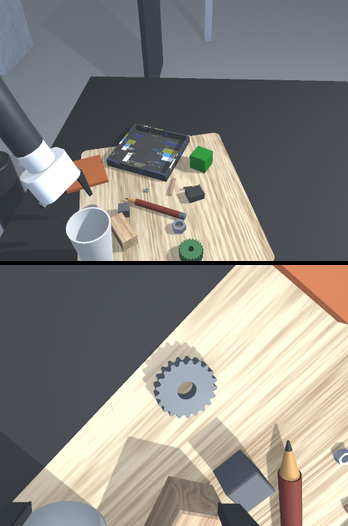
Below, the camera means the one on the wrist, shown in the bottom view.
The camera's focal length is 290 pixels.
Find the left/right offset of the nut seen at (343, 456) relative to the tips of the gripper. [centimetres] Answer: right 14.4 centimetres
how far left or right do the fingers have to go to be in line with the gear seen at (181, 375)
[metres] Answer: right 0.025 metres
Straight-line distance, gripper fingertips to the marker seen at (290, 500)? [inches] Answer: around 5.4 inches
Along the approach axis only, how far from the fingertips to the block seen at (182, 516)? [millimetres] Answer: around 49 millimetres
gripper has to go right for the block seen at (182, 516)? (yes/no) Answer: yes
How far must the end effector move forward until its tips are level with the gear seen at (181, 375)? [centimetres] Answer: around 5.1 centimetres
